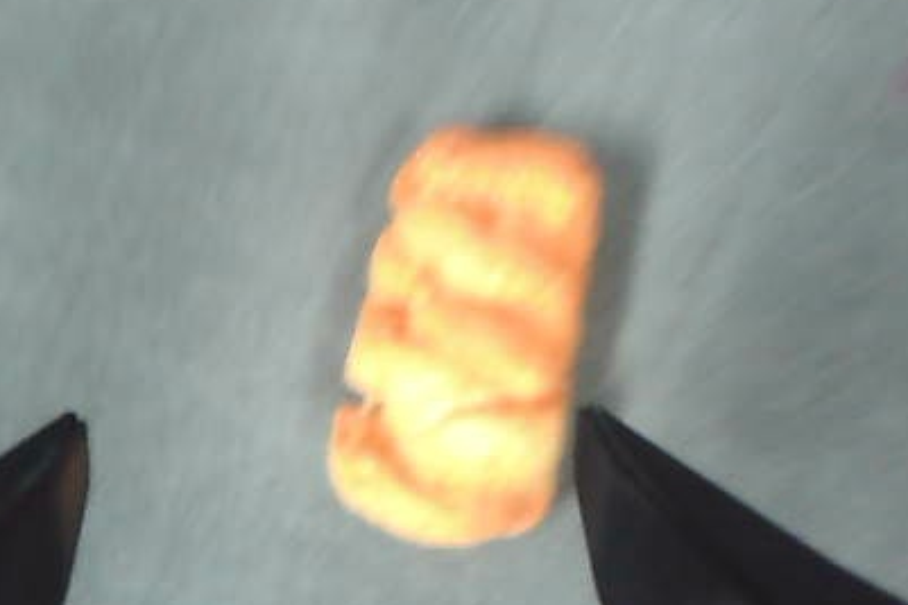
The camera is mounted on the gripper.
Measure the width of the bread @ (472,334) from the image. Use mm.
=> The bread @ (472,334): about 56 millimeters.
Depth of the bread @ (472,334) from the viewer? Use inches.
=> It's roughly 9.7 inches from the lens.
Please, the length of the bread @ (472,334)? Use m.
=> I make the bread @ (472,334) about 0.108 meters.
